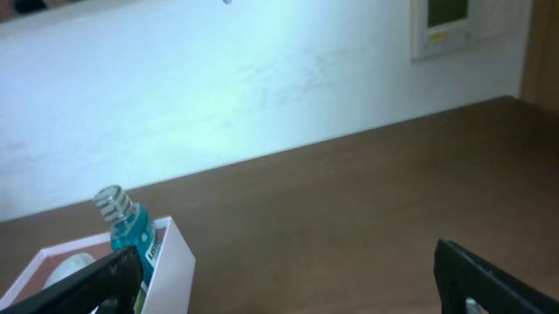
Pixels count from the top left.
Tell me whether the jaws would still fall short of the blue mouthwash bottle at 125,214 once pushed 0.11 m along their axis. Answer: yes
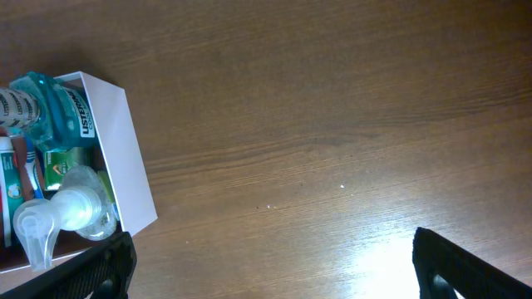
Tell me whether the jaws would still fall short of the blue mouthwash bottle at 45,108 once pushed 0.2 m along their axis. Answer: no
